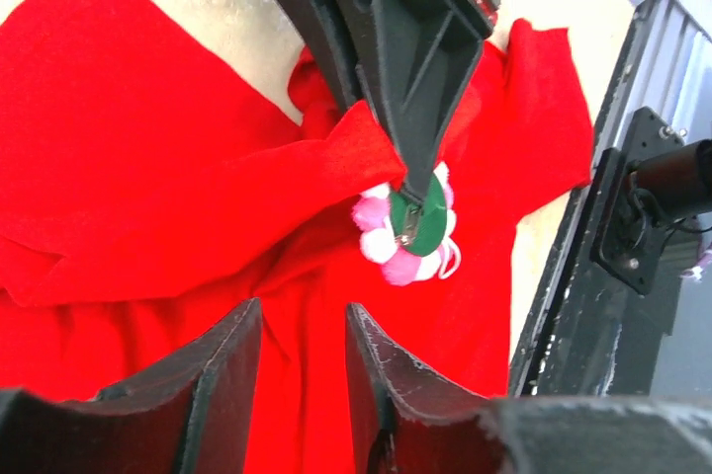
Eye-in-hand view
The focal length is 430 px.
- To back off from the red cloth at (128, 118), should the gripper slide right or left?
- Right.
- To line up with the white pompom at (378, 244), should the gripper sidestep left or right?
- Right.
